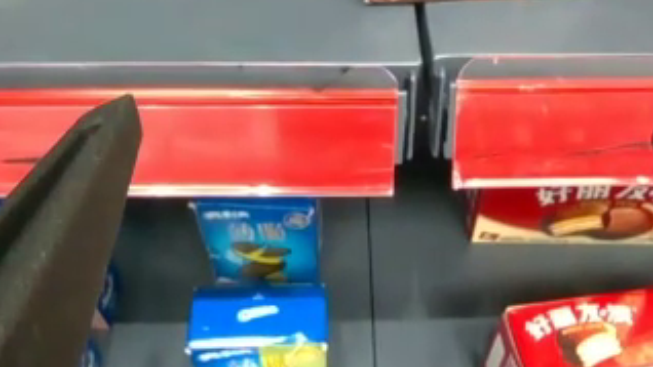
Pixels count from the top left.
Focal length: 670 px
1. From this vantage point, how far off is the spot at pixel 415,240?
65.8 centimetres
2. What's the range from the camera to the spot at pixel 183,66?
23.4 centimetres
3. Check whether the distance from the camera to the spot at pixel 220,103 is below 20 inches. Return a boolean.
true
